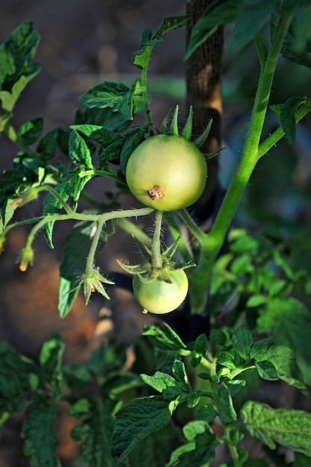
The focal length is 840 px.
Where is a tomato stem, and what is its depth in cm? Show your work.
Pixel: (241, 171)
Edges: (194, 310), (288, 15)
Apparent size = √((288 − 194)² + (310 − 15)²) = 310 px
Actual size ≈ 17.7 cm
Distance from the camera = focal length × actual size ÷ apparent size = 840 × 17.7 ÷ 310 = 48.0 cm
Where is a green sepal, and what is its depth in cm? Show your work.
Pixel: (188, 126)
Edges: (186, 139), (192, 106)
Apparent size = √((192 − 186)² + (139 − 106)²) = 34 px
Actual size ≈ 1.8 cm
Distance from the camera = focal length × actual size ÷ apparent size = 840 × 1.8 ÷ 34 = 44.5 cm
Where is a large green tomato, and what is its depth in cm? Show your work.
Pixel: (166, 172)
Edges: (126, 168), (206, 177)
Apparent size = √((206 − 126)² + (177 − 168)²) = 81 px
Actual size ≈ 4.2 cm
Distance from the camera = focal length × actual size ÷ apparent size = 840 × 4.2 ÷ 81 = 43.6 cm
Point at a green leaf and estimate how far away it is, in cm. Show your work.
Pixel: (76, 262)
Edges: (60, 315), (91, 222)
Apparent size = √((91 − 60)² + (315 − 222)²) = 98 px
Actual size ≈ 6.2 cm
Distance from the camera = focal length × actual size ÷ apparent size = 840 × 6.2 ÷ 98 = 53.1 cm
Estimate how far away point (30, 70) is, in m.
0.536
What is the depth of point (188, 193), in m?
0.440
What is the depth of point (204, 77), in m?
0.553
